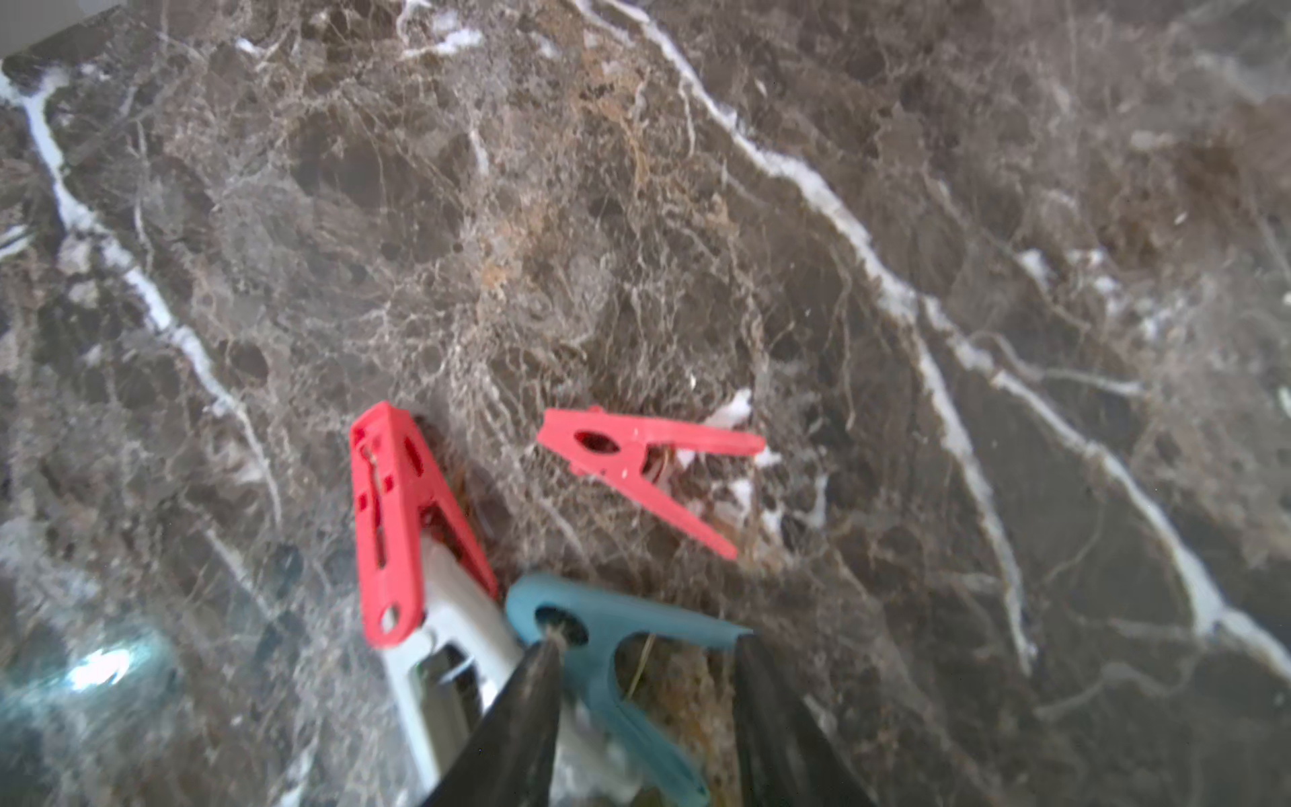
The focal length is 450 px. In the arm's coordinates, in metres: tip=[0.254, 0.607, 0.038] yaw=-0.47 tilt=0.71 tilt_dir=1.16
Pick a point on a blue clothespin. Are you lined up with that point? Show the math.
Blue clothespin: at (612, 617)
Going straight down, the gripper lands at: (648, 638)
Error right in the picture ≈ -0.009 m
Error up in the picture ≈ 0.006 m
Picture right, in the arm's axes = (cos(yaw), sin(yaw)) = (cos(-0.47), sin(-0.47)) = (0.892, -0.453)
Picture up, in the arm's axes = (-sin(yaw), cos(yaw)) = (0.453, 0.892)
Move = error right * picture right + error up * picture up = -0.009 * (0.892, -0.453) + 0.006 * (0.453, 0.892) = (-0.005, 0.009) m
New position = tip + move = (0.254, 0.607) + (-0.005, 0.009) = (0.249, 0.616) m
Distance to move = sqrt((-0.005)^2 + 0.009^2) = 0.010 m
Lined up (within 0.02 m)? 0.010 < 0.02, so yes
